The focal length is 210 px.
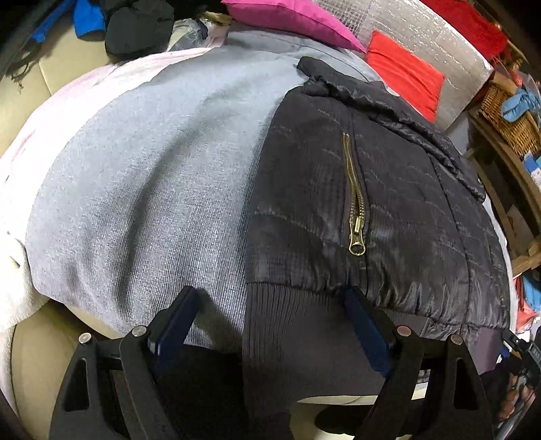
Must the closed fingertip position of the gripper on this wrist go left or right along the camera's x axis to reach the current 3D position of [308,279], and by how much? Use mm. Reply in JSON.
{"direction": "right", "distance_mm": 21}

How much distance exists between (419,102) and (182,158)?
3.052ft

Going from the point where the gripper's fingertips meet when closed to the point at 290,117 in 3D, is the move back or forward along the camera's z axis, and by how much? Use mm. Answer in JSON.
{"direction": "forward", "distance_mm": 36}

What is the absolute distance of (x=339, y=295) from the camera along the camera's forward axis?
0.109 meters

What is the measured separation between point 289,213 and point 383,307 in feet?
0.280

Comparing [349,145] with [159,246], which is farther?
[349,145]

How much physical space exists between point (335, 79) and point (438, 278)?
0.306 metres

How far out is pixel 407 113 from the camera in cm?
26.4

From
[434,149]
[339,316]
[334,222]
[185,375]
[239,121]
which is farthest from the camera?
[434,149]

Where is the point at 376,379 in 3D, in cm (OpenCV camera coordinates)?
(6.6, 9.1, 9.2)

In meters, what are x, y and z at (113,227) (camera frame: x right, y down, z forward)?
(-0.100, -0.003, 0.106)

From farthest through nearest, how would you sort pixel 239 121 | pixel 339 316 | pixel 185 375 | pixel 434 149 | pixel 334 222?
pixel 434 149 > pixel 239 121 > pixel 334 222 > pixel 339 316 > pixel 185 375

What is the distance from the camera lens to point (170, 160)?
0.447ft

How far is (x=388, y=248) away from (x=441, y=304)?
76mm

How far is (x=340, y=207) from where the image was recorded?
0.135m

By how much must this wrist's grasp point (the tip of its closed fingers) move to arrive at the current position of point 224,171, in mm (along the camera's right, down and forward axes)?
(-32, -79, 13)

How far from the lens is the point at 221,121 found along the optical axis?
0.551 ft

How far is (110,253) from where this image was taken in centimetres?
9.9

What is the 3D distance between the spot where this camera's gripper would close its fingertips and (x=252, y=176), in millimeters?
78

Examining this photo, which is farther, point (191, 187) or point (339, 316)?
point (191, 187)

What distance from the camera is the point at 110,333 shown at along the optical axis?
83 mm

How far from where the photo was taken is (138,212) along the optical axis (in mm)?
115

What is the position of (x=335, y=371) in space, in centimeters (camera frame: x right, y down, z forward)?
(3.7, 7.7, 9.2)

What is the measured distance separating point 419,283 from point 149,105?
312 millimetres

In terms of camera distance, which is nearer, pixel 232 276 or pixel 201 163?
pixel 232 276

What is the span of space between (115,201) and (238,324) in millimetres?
115

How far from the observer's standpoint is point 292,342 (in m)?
0.094
